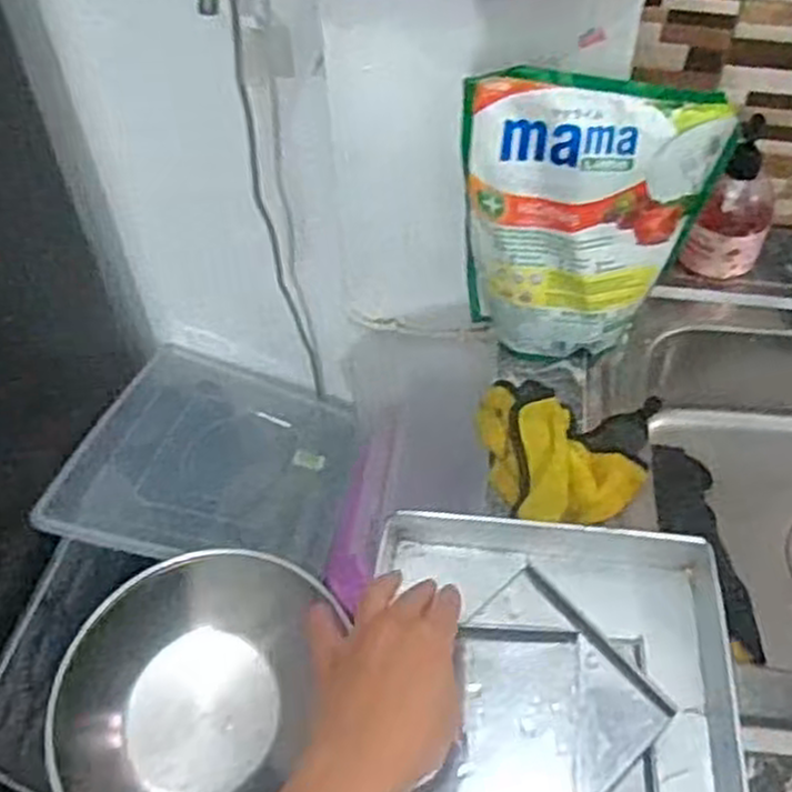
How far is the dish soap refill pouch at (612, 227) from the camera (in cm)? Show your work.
Edge pixels: (558, 71), (558, 362)
Actual span ≈ 23.2 cm
Span in pixels = 362 - 71 = 291 px
Focal length ≈ 850 px
Depth = focal length * actual span / span in pixels = 850 * 23.2 / 291 = 67.8 cm
